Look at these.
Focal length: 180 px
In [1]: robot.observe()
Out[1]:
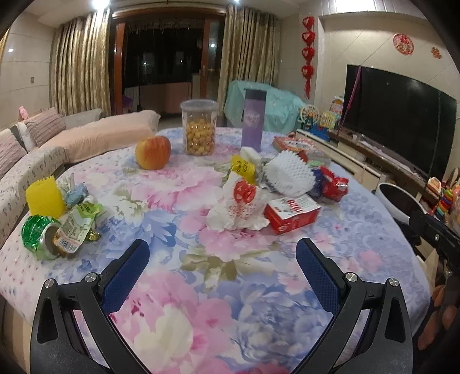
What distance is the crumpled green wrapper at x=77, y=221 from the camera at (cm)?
19.9 cm.
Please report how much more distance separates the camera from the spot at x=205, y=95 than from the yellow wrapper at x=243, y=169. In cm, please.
218.9 cm.
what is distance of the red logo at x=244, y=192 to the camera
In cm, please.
23.6 cm.
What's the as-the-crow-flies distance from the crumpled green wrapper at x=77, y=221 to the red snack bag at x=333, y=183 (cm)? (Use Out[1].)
44.8 cm.
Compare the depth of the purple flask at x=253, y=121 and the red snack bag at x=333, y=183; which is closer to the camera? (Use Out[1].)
The red snack bag.
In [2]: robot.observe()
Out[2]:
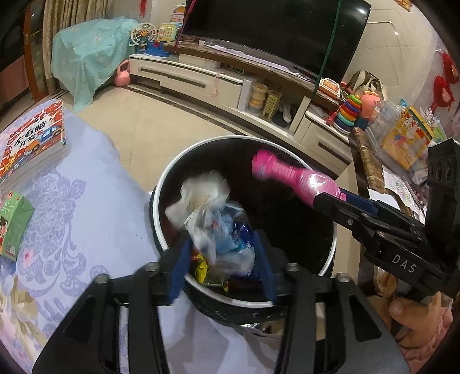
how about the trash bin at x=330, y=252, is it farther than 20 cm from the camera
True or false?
False.
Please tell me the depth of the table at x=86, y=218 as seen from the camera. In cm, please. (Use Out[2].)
14.6 cm.
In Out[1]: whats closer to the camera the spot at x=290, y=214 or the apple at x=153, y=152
The spot at x=290, y=214.
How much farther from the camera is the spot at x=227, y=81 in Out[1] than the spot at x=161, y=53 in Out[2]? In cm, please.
123.5 cm.
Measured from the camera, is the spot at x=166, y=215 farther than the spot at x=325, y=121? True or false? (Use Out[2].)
False.
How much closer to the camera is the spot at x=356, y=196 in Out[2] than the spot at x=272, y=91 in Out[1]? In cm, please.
190.6 cm.
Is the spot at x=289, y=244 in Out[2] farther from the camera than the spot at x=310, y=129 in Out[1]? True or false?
False.
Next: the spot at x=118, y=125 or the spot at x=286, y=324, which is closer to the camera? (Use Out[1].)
The spot at x=286, y=324.
